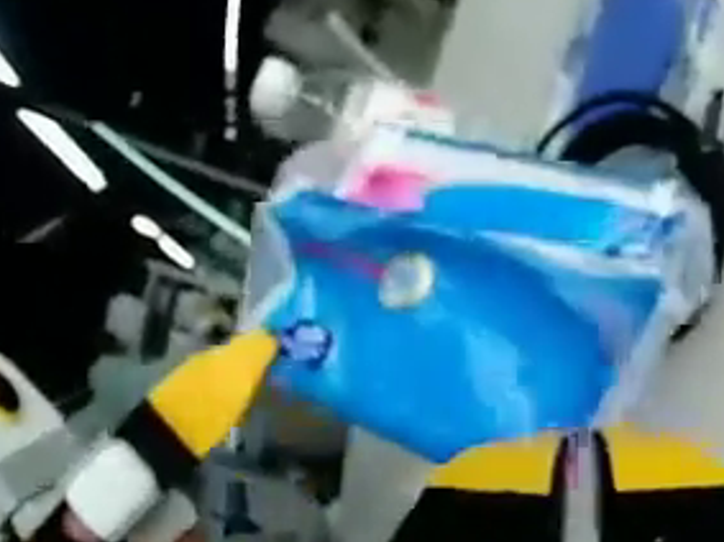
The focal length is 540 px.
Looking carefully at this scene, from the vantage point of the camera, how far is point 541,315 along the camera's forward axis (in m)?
0.141

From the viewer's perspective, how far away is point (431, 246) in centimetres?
15.6

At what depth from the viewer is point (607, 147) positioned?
20.8 centimetres

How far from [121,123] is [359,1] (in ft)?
7.726

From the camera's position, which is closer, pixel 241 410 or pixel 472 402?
pixel 472 402

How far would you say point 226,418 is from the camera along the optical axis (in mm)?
170

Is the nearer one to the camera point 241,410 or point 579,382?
point 579,382

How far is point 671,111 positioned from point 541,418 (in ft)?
0.399

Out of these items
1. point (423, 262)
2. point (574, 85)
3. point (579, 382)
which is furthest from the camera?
point (574, 85)

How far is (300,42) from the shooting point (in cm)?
448.1

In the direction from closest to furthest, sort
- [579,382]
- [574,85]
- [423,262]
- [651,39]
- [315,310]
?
[579,382], [423,262], [315,310], [651,39], [574,85]

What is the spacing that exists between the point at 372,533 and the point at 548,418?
394 mm

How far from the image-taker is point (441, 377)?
0.158m

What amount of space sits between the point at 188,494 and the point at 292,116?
21.1cm

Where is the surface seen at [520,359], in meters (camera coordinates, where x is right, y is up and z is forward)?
(0.043, -0.025, 0.144)

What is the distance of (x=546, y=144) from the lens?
23.8cm

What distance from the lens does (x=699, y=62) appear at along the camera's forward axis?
18.6cm

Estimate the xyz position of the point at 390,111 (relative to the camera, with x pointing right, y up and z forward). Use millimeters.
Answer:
(13, 87, 292)

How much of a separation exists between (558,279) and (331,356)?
0.262 feet

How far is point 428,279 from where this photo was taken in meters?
0.158

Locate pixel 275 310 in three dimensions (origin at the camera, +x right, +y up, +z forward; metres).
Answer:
(-0.031, -0.014, 0.188)

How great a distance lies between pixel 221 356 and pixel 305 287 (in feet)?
0.125
